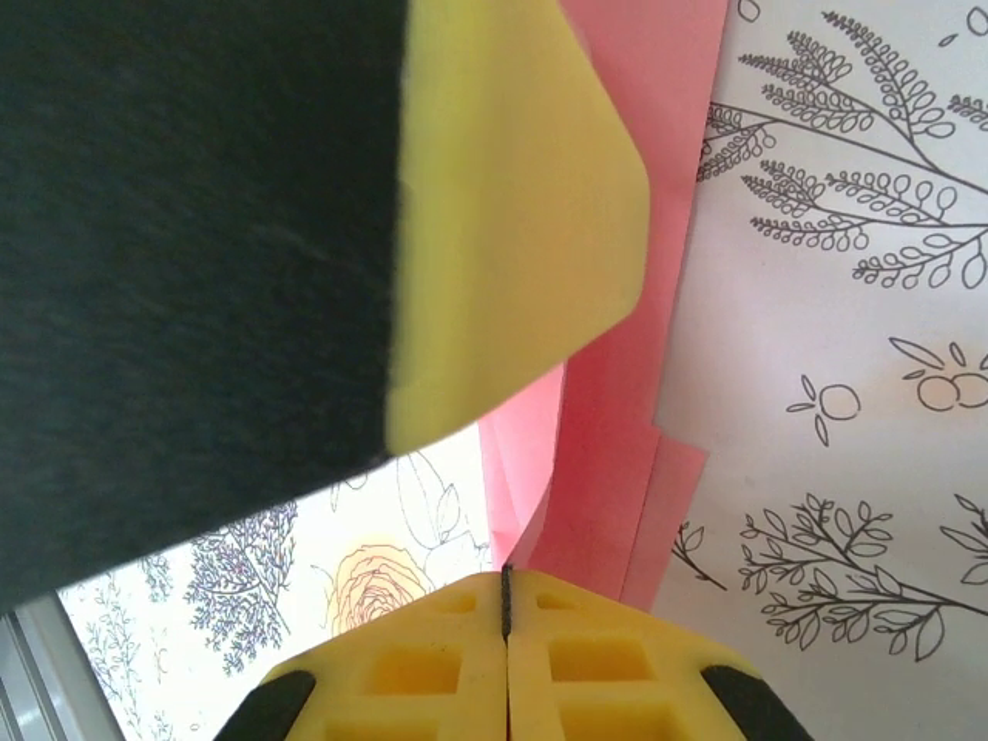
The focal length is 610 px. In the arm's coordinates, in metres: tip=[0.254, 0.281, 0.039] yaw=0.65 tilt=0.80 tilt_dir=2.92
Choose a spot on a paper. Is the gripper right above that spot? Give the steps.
Paper: pixel (828, 369)
Going straight down, the gripper lands at: (573, 574)
Offset right in the image ≈ 0.044 m
Offset up in the image ≈ 0.035 m
Image right, in the arm's axes = (cos(yaw), sin(yaw)) = (cos(0.65), sin(0.65)) = (0.796, 0.605)
Image up, in the arm's axes = (-sin(yaw), cos(yaw)) = (-0.605, 0.796)
Move = offset right × image right + offset up × image up = 0.044 × (0.796, 0.605) + 0.035 × (-0.605, 0.796) = (0.014, 0.054) m
Target = tip + move = (0.254, 0.281) + (0.014, 0.054) = (0.268, 0.335) m
Length of the move = √(0.014² + 0.054²) = 0.056 m
Lined up (within 0.02 m)? 0.056 ≥ 0.02, so no
